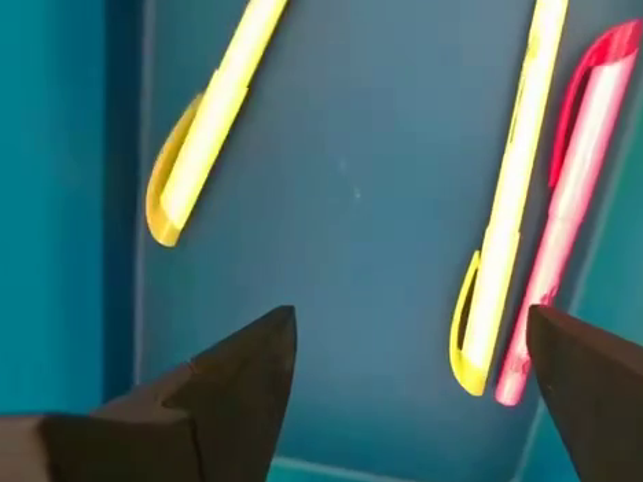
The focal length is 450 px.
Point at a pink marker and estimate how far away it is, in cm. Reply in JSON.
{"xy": [612, 54], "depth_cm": 13.6}
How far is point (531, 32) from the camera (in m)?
0.14
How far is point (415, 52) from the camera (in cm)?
14.5
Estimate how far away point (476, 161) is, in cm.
15.4
